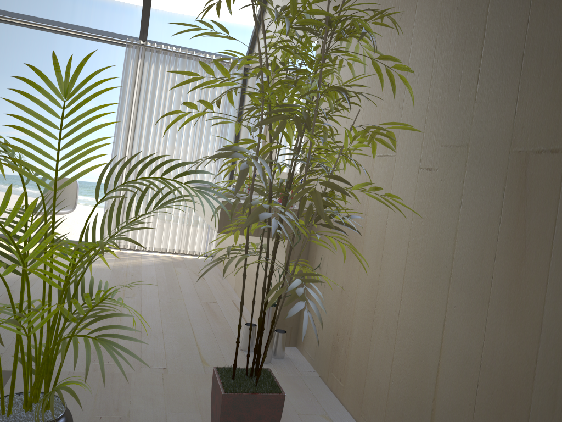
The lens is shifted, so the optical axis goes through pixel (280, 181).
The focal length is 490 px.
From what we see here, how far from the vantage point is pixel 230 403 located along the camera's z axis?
57.8 inches

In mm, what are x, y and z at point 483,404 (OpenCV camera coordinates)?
(547, 602, 1314)

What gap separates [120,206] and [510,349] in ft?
3.78

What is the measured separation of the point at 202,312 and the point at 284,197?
5.97 feet

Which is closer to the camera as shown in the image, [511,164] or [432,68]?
[511,164]

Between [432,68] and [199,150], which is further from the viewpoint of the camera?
[199,150]

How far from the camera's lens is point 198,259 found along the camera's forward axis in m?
5.01

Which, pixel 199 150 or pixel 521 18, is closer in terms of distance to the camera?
pixel 521 18

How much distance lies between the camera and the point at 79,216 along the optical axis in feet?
47.3

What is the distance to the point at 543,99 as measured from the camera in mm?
1250

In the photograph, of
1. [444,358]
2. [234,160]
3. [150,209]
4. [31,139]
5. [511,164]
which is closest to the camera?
[511,164]

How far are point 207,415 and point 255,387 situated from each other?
473 mm

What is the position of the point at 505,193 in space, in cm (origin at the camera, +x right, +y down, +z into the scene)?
(62, 3, 134)

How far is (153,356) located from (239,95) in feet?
10.7

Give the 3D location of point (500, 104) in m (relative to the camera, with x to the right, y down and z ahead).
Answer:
(0.63, -0.22, 1.40)

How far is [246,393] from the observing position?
148 centimetres

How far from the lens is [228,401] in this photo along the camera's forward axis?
57.7 inches

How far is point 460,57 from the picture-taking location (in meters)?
1.62

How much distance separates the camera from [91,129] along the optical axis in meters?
1.29

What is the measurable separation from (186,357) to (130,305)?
2.90ft

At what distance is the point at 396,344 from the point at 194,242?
352 centimetres

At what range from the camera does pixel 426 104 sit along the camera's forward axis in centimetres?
177

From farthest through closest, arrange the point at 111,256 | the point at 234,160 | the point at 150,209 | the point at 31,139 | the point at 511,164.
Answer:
the point at 31,139 → the point at 150,209 → the point at 111,256 → the point at 234,160 → the point at 511,164
